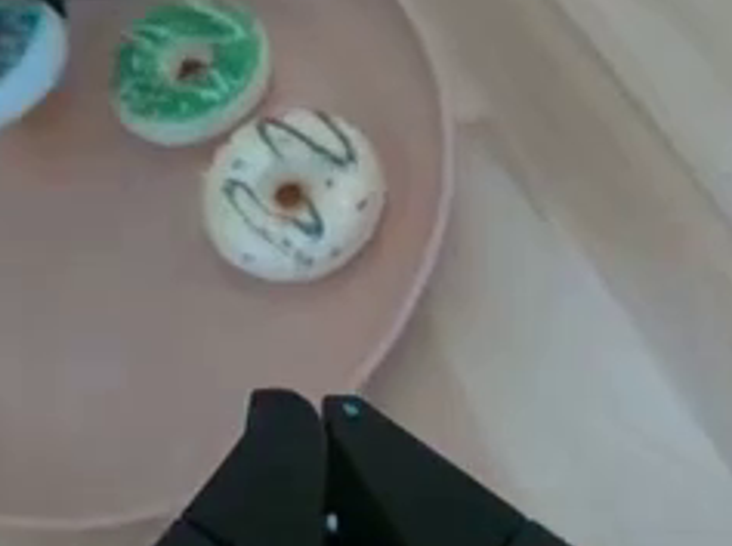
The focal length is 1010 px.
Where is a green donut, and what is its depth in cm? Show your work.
Pixel: (196, 72)
Edges: (118, 70), (270, 70)
Apparent span = 270 - 118 = 152 px
True span ≈ 4.5 cm
Depth = focal length * true span / apparent span = 1010 * 4.5 / 152 = 29.9 cm
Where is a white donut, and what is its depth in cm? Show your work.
Pixel: (298, 174)
Edges: (205, 195), (384, 195)
Apparent span = 384 - 205 = 179 px
True span ≈ 4.7 cm
Depth = focal length * true span / apparent span = 1010 * 4.7 / 179 = 26.5 cm
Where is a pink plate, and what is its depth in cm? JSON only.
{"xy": [44, 343], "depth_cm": 28.3}
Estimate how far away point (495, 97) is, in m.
0.284
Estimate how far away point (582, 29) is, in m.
0.285
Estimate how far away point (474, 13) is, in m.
0.297
